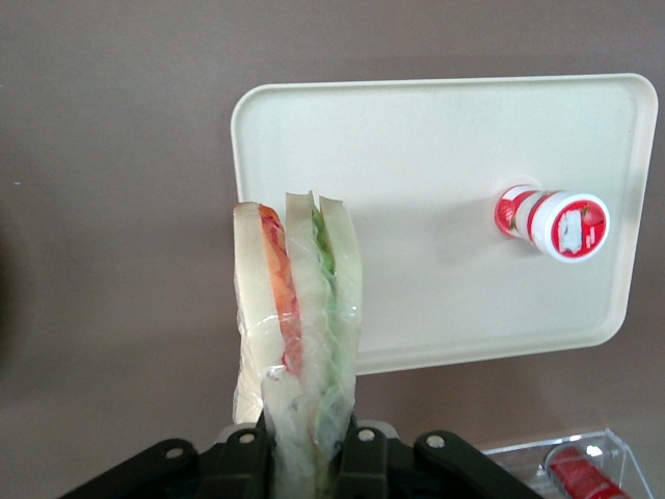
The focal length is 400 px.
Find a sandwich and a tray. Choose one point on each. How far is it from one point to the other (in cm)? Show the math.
Sandwich: at (299, 344), depth ~ 12.4 cm
Tray: at (435, 135), depth ~ 33.9 cm
Gap in the image plane ~ 16.0 cm
Depth gap = 33.9 - 12.4 = 21.5 cm
Total distance = sqrt(gap in the image plane**2 + depth gap**2) = sqrt(16.0**2 + 21.5**2) = 26.8 cm
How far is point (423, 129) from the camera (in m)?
0.336
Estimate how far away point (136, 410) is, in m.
0.374
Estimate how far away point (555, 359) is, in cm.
41.7
